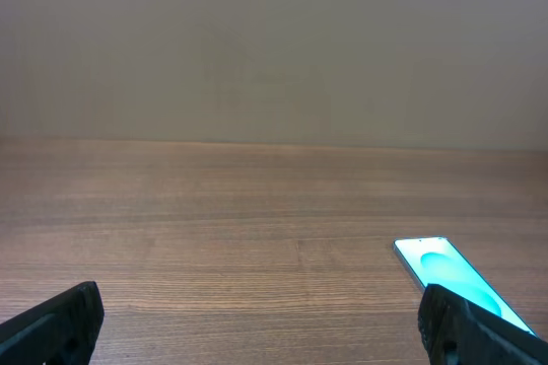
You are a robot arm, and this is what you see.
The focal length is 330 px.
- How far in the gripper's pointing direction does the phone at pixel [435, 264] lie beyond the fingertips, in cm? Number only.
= 20.9
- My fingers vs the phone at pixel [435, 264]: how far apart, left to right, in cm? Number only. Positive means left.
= -18.3
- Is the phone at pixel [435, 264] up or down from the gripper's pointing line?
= down
